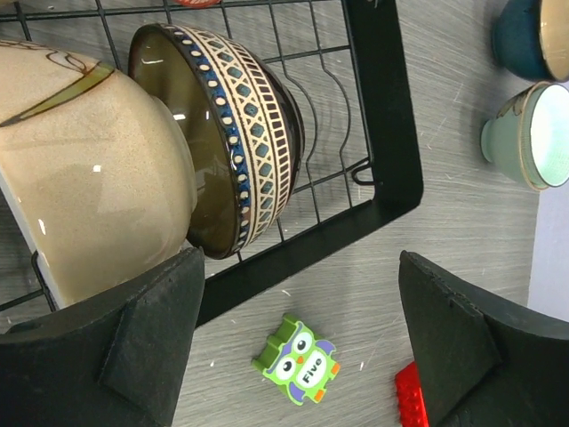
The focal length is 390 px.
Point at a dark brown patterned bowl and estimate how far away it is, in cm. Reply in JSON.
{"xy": [236, 133], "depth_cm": 14.3}
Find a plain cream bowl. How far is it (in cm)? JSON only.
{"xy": [82, 170], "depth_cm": 11.4}
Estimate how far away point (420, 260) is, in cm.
13.0
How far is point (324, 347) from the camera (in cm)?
31.5
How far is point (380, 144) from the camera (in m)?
0.311
